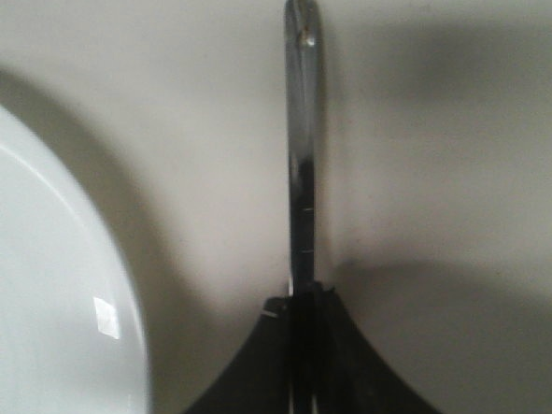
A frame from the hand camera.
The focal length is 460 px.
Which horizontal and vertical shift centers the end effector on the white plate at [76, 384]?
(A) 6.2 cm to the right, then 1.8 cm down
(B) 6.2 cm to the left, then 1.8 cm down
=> (B)
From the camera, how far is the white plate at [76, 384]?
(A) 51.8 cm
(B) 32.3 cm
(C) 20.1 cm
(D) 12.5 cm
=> (D)
